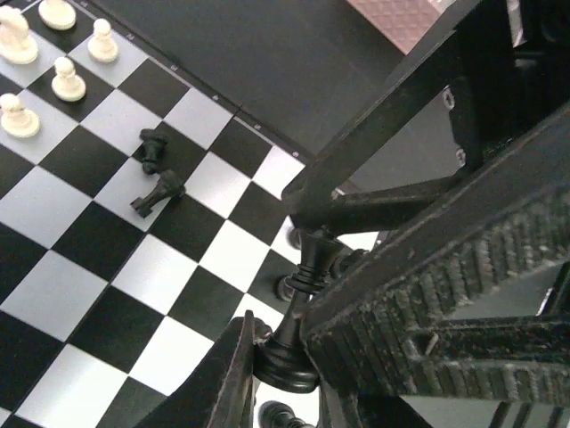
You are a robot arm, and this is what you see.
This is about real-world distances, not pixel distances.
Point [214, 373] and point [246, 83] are 236 millimetres apart.
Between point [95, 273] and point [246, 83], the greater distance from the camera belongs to point [246, 83].
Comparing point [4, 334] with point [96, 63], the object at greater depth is point [96, 63].
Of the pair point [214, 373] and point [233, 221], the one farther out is point [233, 221].
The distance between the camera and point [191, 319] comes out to 184 millimetres.
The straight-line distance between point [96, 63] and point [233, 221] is 123 millimetres.
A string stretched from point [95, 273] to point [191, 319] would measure 53 millimetres.
